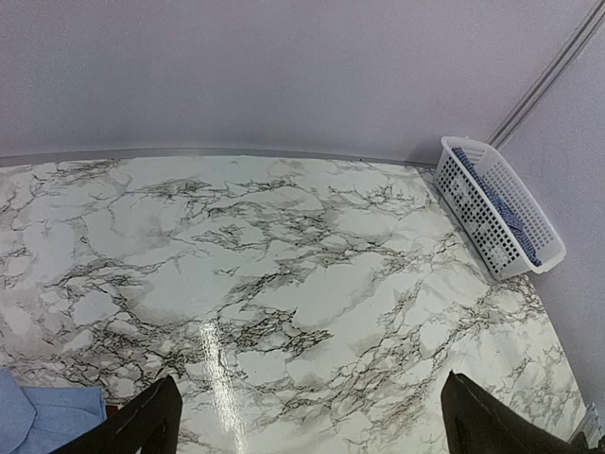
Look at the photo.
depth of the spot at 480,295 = 53.3 cm
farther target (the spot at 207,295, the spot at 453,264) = the spot at 453,264
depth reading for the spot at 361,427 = 32.9 cm
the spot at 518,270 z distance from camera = 50.1 cm
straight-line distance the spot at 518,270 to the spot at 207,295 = 52.8 cm
